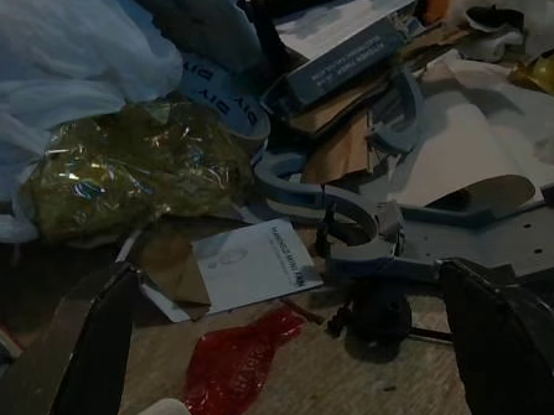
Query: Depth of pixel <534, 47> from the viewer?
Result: Looks like 358 mm.
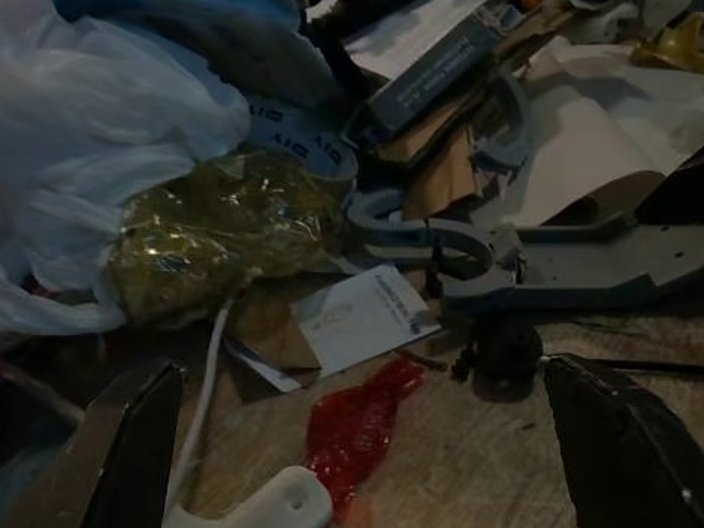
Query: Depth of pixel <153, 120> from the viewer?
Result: Looks like 246 mm.
